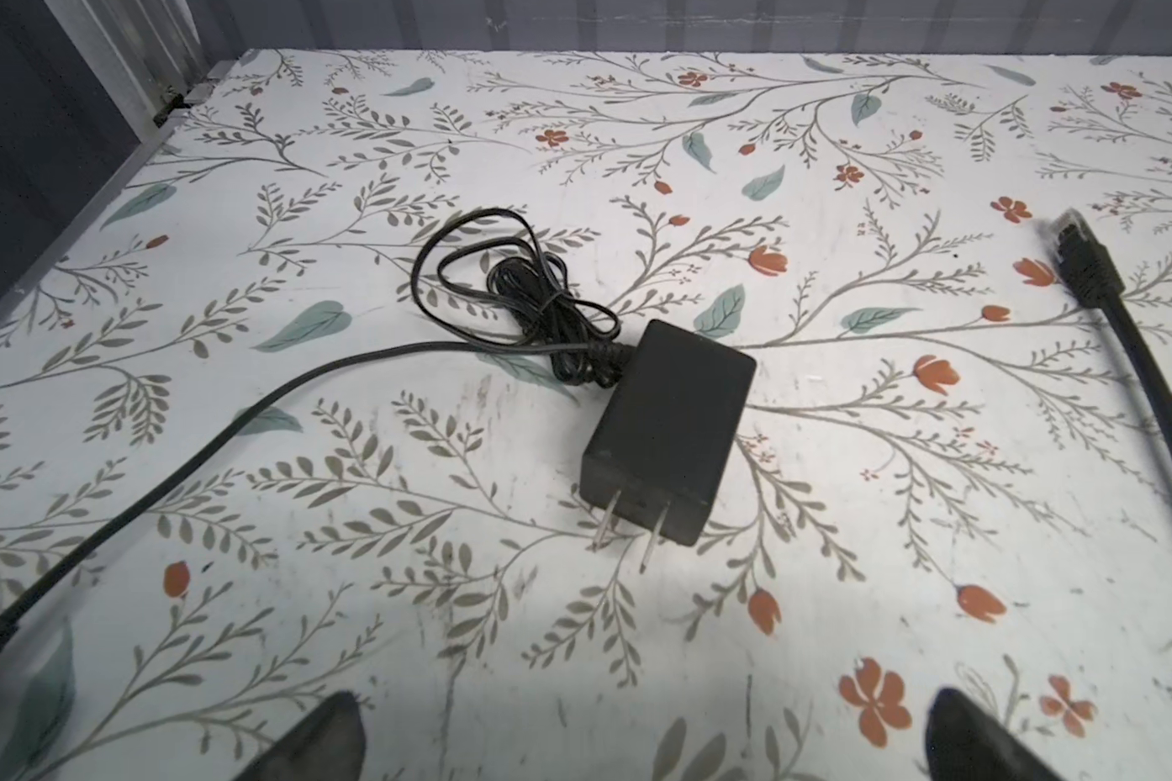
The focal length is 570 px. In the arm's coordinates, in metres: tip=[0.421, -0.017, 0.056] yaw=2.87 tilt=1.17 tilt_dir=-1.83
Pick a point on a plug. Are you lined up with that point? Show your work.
Plug: at (1077, 245)
Where the gripper would land if it went straight down: (642, 774)
Gap right in the picture: about 0.169 m
Gap up in the picture: about 0.160 m
Picture right, in the arm's axes = (cos(yaw), sin(yaw)) = (cos(2.87), sin(2.87)) = (-0.963, 0.268)
Picture up, in the arm's axes = (-sin(yaw), cos(yaw)) = (-0.268, -0.963)
Move = gap right * picture right + gap up * picture up = 0.169 * (-0.963, 0.268) + 0.160 * (-0.268, -0.963) = (-0.206, -0.109) m
Goal = tip + move = (0.421, -0.017) + (-0.206, -0.109) = (0.215, -0.126) m
Length of the move = sqrt((-0.206)^2 + (-0.109)^2) = 0.233 m
Lined up (within 0.02 m)? 0.233 >= 0.02, so no
